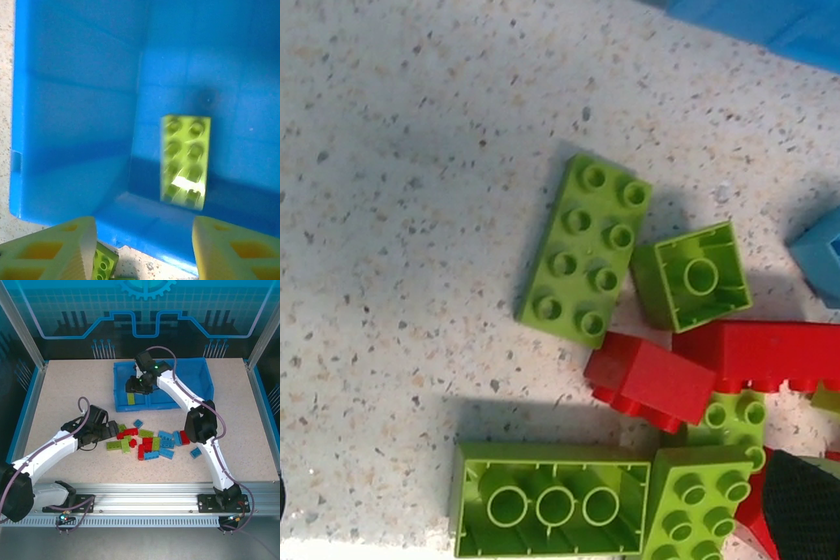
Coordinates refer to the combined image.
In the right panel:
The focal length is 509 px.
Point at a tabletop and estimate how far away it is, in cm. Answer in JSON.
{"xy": [293, 242], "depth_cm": 16.4}
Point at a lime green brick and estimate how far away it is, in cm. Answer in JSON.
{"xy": [585, 249], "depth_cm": 17.8}
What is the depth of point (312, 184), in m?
0.165
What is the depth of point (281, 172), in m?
0.163
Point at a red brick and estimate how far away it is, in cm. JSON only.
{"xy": [775, 353], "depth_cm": 17.1}
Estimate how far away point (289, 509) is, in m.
0.164
